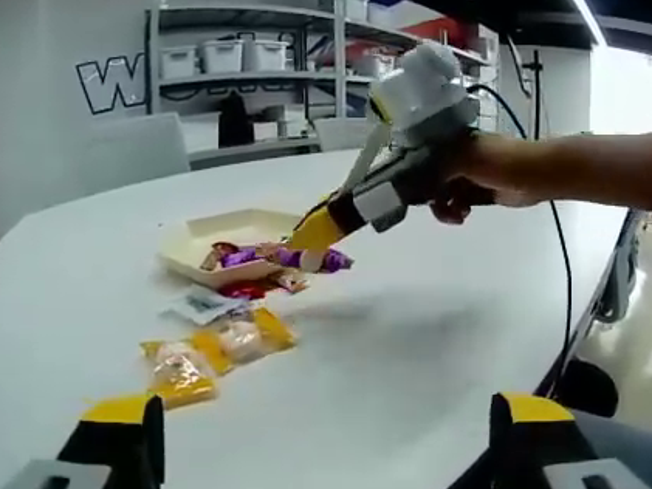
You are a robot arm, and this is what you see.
> Distance from camera to pixel (299, 141) minus distance to pixel (79, 364): what is it? (Unit: inches)
Something like 89.2 inches.
> What depth would a depth sensor at the camera report for pixel (330, 121)? (Unit: inches)
59.6 inches.
> Give me the depth of pixel (305, 463). (Unit: inches)
The depth is 6.4 inches.
> Please tell me the depth of pixel (284, 163) as seen from the camera. (Unit: inches)
Maybe 46.7 inches.
> What's the distance from my viewpoint to pixel (336, 293)? (Unit: inches)
Depth: 13.6 inches.
> Give me the range from the camera to pixel (344, 435). (Unit: inches)
The depth is 7.2 inches.
> Based on this photo, what's the distance between pixel (336, 293) and pixel (344, 435)? (Unit: inches)
7.0 inches
